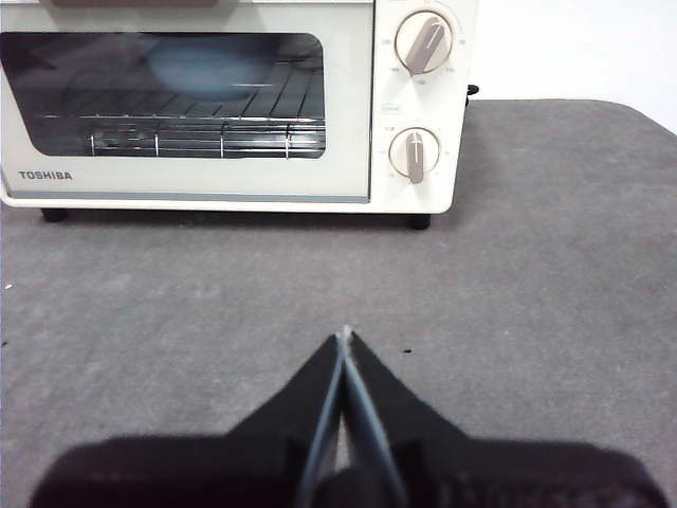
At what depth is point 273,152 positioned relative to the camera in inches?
14.08

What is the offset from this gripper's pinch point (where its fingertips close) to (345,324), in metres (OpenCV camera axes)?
(-0.001, 0.021, 0.178)

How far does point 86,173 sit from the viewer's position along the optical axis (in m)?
0.368

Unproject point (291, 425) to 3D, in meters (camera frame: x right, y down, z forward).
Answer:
(-0.009, 0.030, 0.082)

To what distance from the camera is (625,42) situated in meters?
0.694

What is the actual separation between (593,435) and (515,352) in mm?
62

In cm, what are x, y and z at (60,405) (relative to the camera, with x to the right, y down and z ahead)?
(-15.2, 8.2, 25.5)

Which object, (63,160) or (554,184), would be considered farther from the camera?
(554,184)

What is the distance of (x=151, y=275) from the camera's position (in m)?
0.350

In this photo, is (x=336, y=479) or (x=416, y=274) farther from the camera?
(x=416, y=274)

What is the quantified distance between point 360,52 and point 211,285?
19.0cm

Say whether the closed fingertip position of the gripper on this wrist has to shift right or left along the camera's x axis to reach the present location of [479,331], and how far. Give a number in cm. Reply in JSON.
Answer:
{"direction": "right", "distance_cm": 8.6}

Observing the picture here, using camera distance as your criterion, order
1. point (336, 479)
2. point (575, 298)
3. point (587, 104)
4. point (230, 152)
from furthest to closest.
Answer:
point (587, 104) → point (230, 152) → point (575, 298) → point (336, 479)

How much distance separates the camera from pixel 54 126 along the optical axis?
35.1 centimetres

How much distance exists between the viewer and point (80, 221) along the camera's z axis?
409 mm

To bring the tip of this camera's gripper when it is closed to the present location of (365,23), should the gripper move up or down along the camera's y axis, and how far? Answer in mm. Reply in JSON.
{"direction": "up", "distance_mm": 171}

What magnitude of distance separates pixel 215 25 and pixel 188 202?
0.439 ft

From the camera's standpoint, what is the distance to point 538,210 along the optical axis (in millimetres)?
445

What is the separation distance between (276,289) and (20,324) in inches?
6.39

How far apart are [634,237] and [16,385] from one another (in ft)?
1.505

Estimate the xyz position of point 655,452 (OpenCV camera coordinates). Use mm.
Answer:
(155, 100, 239)

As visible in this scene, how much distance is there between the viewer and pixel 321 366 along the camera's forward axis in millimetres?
106

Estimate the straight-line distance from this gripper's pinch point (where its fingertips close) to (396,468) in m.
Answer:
0.064

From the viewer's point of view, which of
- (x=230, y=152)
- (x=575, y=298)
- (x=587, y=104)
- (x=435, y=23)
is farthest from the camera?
(x=587, y=104)

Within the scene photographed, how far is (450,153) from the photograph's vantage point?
13.84 inches

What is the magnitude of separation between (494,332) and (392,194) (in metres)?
0.130
